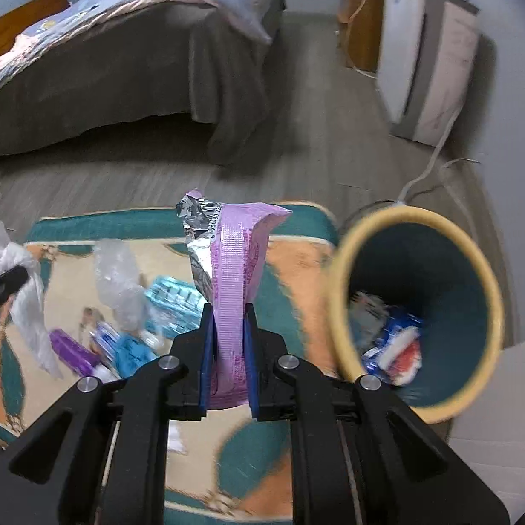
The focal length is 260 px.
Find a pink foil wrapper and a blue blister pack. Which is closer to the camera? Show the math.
Pink foil wrapper: pixel (232, 269), depth ≈ 11.1 cm
Blue blister pack: pixel (174, 299), depth ≈ 29.1 cm
Compare the depths: 11.1 < 29.1
Closer to the camera: pink foil wrapper
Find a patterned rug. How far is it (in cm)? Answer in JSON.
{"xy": [266, 461], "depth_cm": 19.0}
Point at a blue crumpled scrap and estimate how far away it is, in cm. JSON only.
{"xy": [134, 355], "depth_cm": 24.9}
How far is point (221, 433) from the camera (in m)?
0.214
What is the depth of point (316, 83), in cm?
94.8
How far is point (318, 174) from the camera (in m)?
0.669
